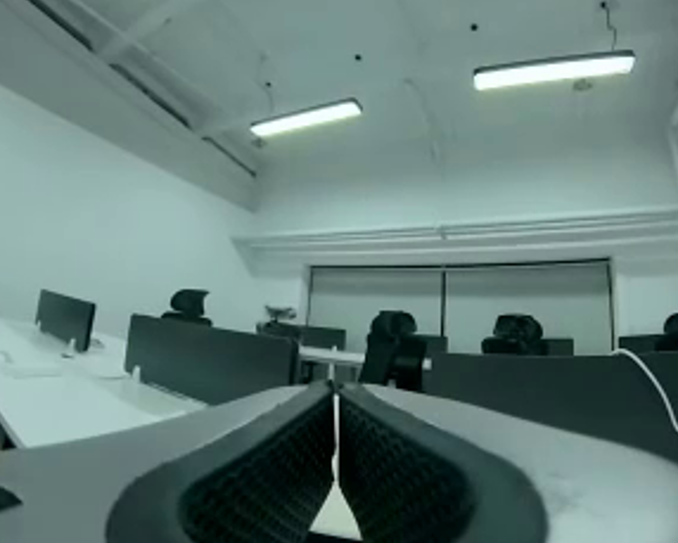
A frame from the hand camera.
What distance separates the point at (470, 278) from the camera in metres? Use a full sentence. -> From the viewpoint of this photo, the point at (470, 278) is 3.8 metres away.
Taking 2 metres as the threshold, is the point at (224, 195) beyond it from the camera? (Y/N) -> Y
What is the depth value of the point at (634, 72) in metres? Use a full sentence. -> The picture puts the point at (634, 72) at a depth of 2.4 metres.
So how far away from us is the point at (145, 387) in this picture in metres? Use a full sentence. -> From the viewpoint of this photo, the point at (145, 387) is 1.1 metres away.
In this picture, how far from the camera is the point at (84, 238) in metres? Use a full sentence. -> The camera sees the point at (84, 238) at a depth of 2.8 metres.
